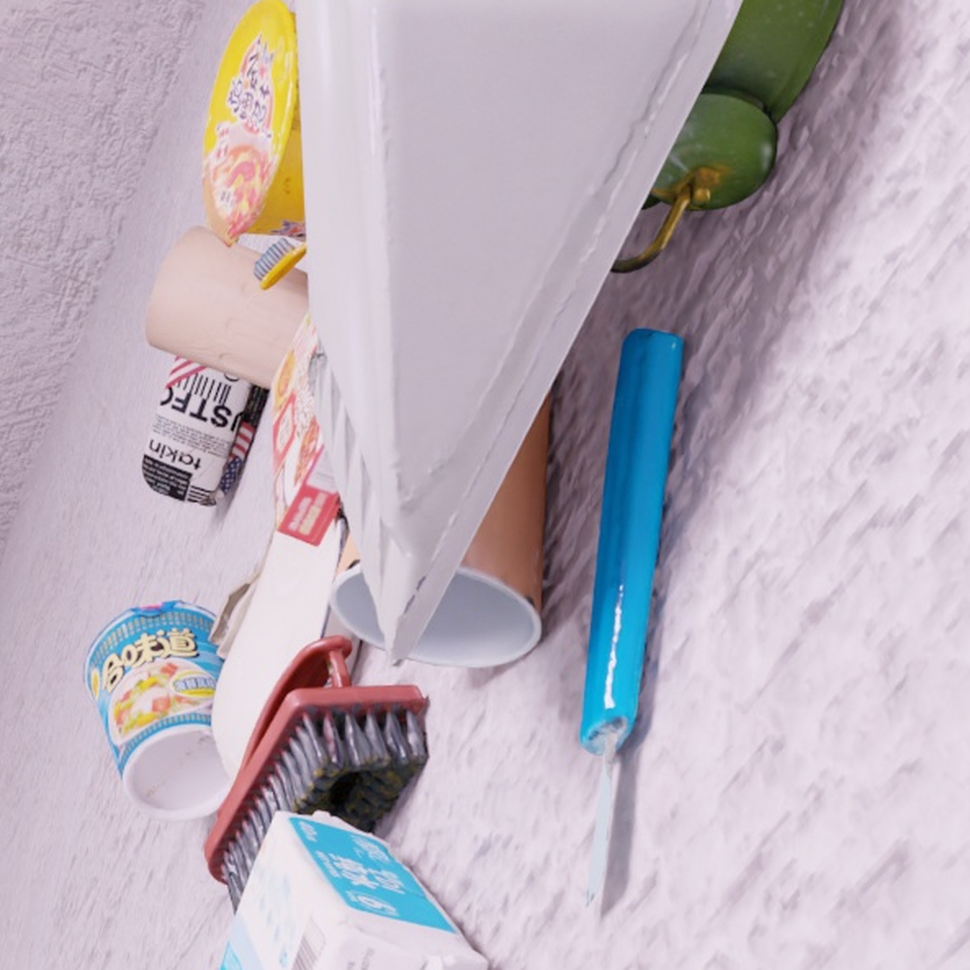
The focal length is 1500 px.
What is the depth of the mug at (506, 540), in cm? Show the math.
Edges: (552, 393), (348, 632)
Real size ≈ 12.1 cm
Size in the image = √((552 − 348)² + (632 − 393)²) = 314 px
Depth = focal length × real size / size in the image = 1500 × 12.1 / 314 = 57.8 cm
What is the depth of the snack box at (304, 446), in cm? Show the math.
Edges: (303, 320), (321, 543)
Real size ≈ 11.6 cm
Size in the image = √((321 − 303)² + (543 − 320)²) = 224 px
Depth = focal length × real size / size in the image = 1500 × 11.6 / 224 = 77.7 cm
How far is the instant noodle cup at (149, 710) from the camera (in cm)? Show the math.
Edges: (154, 603), (169, 819)
Real size ≈ 13.0 cm
Size in the image = √((169 − 154)² + (819 − 603)²) = 217 px
Depth = focal length × real size / size in the image = 1500 × 13.0 / 217 = 89.9 cm
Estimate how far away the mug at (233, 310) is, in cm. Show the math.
Edges: (155, 277), (292, 338)
Real size ≈ 9.6 cm
Size in the image = √((292 − 155)² + (338 − 277)²) = 150 px
Depth = focal length × real size / size in the image = 1500 × 9.6 / 150 = 96.0 cm
